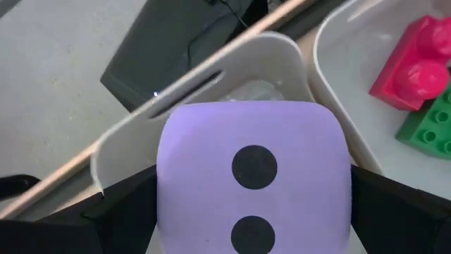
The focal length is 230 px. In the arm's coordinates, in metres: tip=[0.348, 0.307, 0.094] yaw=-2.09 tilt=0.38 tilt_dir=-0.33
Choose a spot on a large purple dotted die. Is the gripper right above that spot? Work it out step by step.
Large purple dotted die: at (254, 176)
Spot straight below the gripper: (248, 169)
Gap right in the image ≈ 0.003 m
Gap up in the image ≈ 0.001 m
Image right, in the arm's axes = (cos(yaw), sin(yaw)) = (cos(-2.09), sin(-2.09)) = (-0.496, -0.868)
Image up, in the arm's axes = (-sin(yaw), cos(yaw)) = (0.868, -0.496)
Move = gap right × image right + gap up × image up = 0.003 × (-0.496, -0.868) + 0.001 × (0.868, -0.496) = (-0.001, -0.003) m
Goal = tip + move = (0.348, 0.307) + (-0.001, -0.003) = (0.347, 0.304) m
Length of the move = √((-0.001)² + (-0.003)²) = 0.003 m
Lined up (within 0.02 m)? 0.003 < 0.02, so yes
